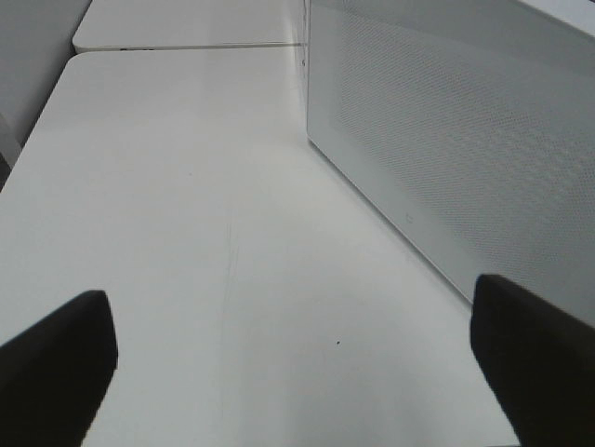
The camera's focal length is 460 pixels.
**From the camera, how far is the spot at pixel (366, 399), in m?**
0.350 m.

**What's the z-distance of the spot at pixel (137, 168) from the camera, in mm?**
524 mm.

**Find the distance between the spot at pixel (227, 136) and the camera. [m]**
0.559 m.

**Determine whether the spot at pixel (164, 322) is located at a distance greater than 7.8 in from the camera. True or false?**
True.

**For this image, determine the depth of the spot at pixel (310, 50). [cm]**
45.7 cm.

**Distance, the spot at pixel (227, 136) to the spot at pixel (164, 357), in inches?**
10.9 in.

